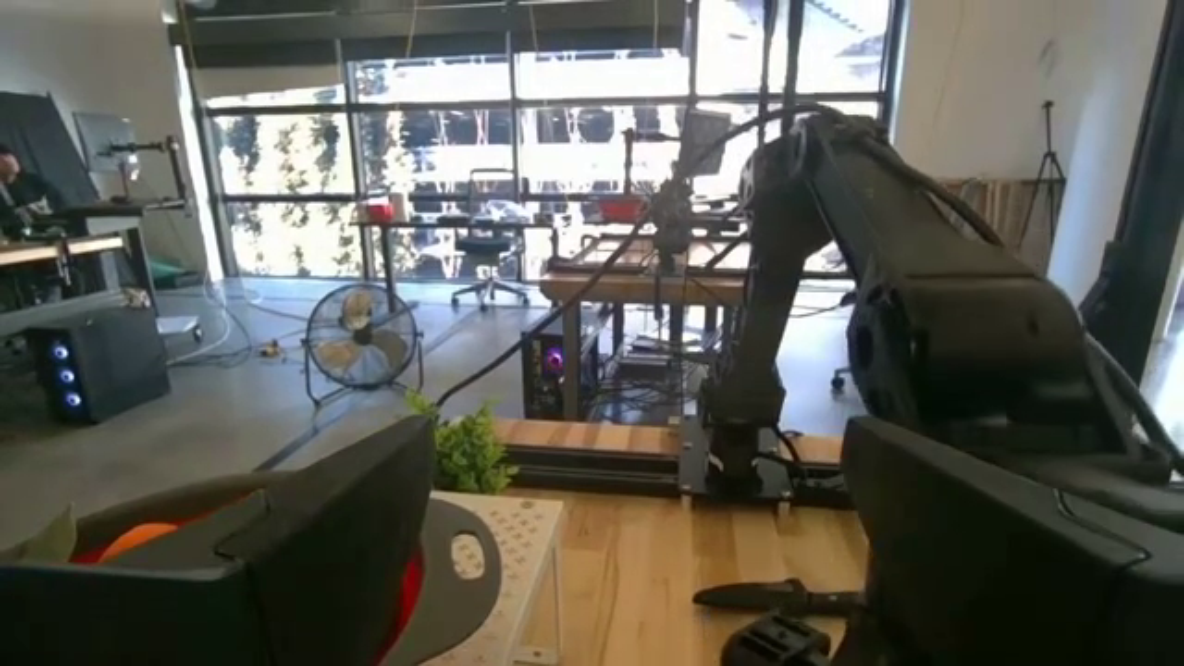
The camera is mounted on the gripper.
Measure the width of the fan from the image. Report lengths in m. -> 0.56 m
